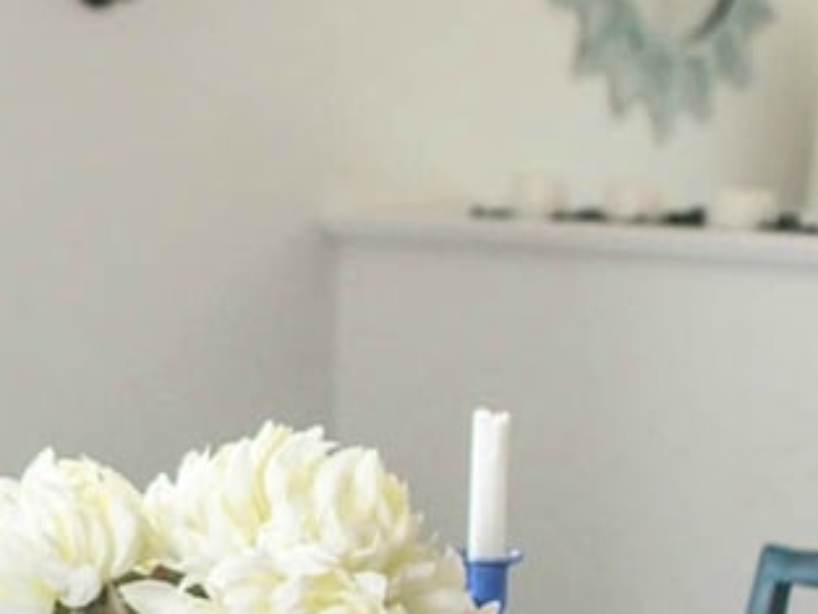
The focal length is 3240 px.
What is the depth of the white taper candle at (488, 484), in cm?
232.2
